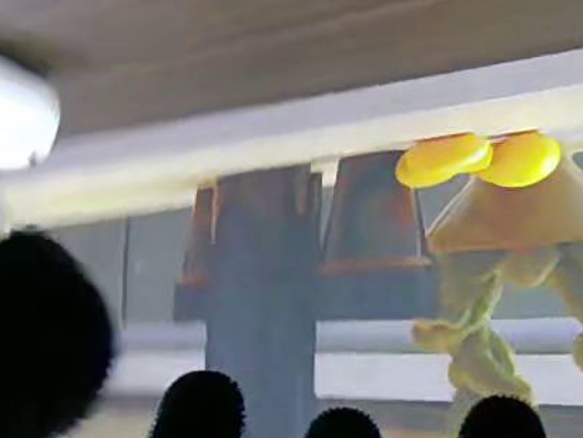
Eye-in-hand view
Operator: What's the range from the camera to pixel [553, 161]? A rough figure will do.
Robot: 35cm
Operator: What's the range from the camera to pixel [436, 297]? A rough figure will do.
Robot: 38cm
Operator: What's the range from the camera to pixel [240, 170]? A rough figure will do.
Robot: 46cm
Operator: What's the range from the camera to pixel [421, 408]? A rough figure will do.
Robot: 38cm
